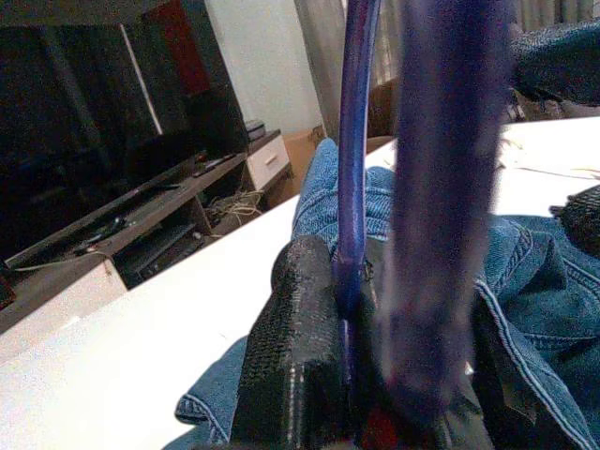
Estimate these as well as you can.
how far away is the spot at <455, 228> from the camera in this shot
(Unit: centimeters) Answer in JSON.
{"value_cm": 6.1}
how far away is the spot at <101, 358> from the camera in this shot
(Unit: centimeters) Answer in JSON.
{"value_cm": 47.5}
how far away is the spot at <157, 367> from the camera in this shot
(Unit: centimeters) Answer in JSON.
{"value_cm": 42.1}
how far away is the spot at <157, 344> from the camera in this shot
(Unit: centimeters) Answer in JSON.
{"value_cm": 46.4}
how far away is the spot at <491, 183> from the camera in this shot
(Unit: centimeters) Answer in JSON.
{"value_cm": 6.1}
